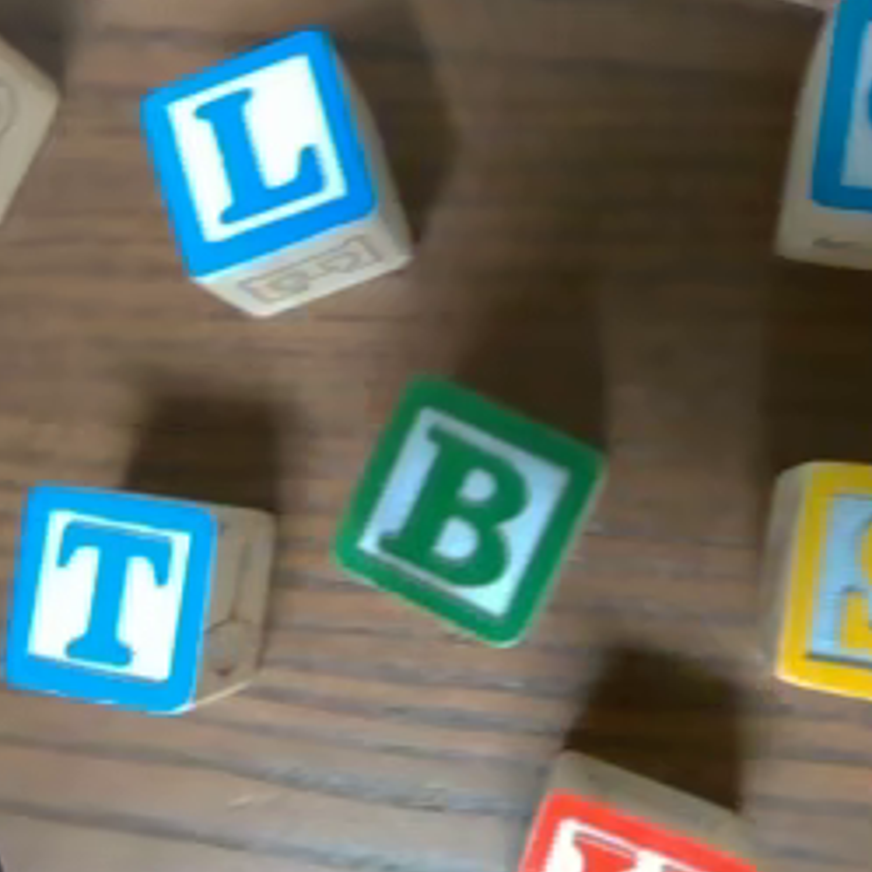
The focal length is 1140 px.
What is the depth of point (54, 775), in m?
0.199
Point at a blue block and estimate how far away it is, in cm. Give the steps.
Pixel: (120, 548)
Opposite edges: (96, 701), (125, 497)
Apparent size = √((125 − 96)² + (701 − 497)²) = 206 px
Real size ≈ 3.0 cm
Distance = focal length × real size / apparent size = 1140 × 3.0 / 206 = 16.6 cm
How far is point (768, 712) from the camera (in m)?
0.178
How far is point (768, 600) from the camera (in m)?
0.164
